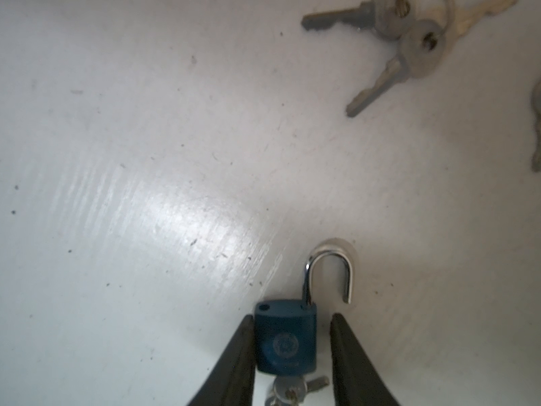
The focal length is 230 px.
How far does the small blue padlock @ (286, 339) sit from the silver key @ (289, 388)? Reply in plain English.
The segment joining the silver key @ (289, 388) and the small blue padlock @ (286, 339) has a length of 28 mm.

Distance between the surface at (474, 298) and the surface at (511, 302) please
Reply in plain English.
Measured point to point, the surface at (474, 298) and the surface at (511, 302) are 15 mm apart.

How far back from the lens is the silver key @ (289, 388)? Reply in plain English.
The distance from the camera to the silver key @ (289, 388) is 101 mm.

Does the gap between the lens and the surface at (347, 17) exceed 170 mm?
Nope.

The surface at (347, 17) to the surface at (387, 230), how far? Reply in plain English.
The distance separating the surface at (347, 17) and the surface at (387, 230) is roughly 76 mm.

please estimate depth for the small blue padlock @ (286, 339)
Reply in plain English.
The image puts the small blue padlock @ (286, 339) at a depth of 90 mm.

The surface at (335, 300) — depth? Reply in plain English.
The distance between the lens and the surface at (335, 300) is 94 mm.

The surface at (24, 55): less than 40 mm from camera?
Nope.

